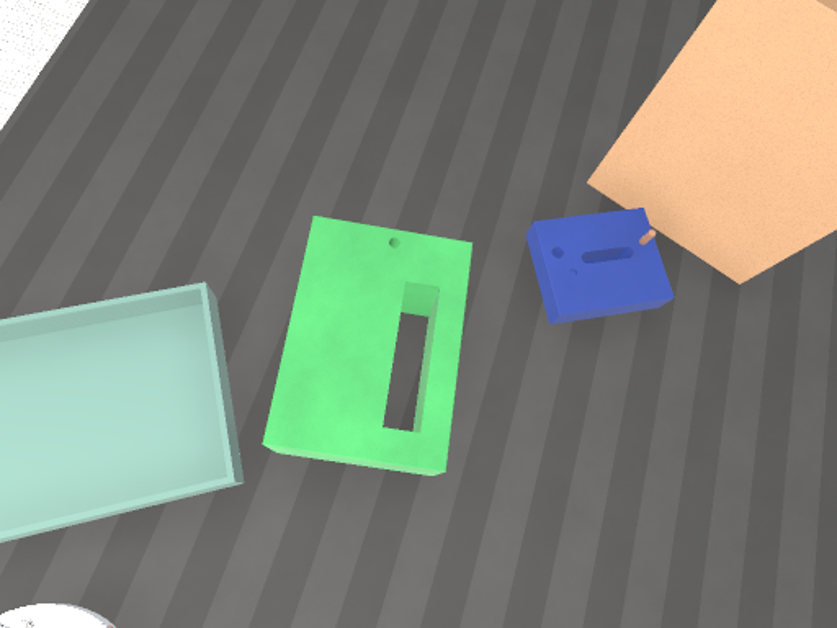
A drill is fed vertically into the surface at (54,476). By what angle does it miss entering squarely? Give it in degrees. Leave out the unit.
0
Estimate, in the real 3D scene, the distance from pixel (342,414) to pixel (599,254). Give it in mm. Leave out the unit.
278
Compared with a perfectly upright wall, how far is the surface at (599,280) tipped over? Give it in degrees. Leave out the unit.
90
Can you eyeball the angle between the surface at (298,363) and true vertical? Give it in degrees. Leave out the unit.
90
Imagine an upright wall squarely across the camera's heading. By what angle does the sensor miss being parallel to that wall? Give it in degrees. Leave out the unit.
71
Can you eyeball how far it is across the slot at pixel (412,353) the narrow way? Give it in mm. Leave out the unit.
27
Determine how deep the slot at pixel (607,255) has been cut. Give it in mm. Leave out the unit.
20
